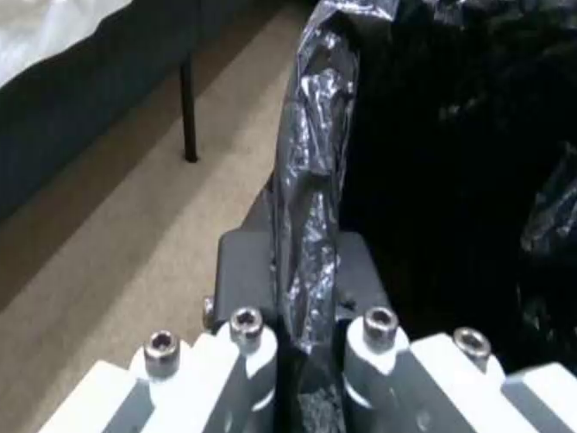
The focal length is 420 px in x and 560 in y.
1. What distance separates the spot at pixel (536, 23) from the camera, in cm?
The spot at pixel (536, 23) lies at roughly 15.9 centimeters from the camera.
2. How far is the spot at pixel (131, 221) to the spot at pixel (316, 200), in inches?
The real-world distance between the spot at pixel (131, 221) and the spot at pixel (316, 200) is approximately 27.9 inches.
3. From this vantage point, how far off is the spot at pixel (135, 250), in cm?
In camera coordinates, the spot at pixel (135, 250) has a depth of 70.4 centimeters.
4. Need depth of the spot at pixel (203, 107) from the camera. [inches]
The depth of the spot at pixel (203, 107) is 41.4 inches.
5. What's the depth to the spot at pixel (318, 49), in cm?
The z-distance from the camera to the spot at pixel (318, 49) is 12.4 centimeters.
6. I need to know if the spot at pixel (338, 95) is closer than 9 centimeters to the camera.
No
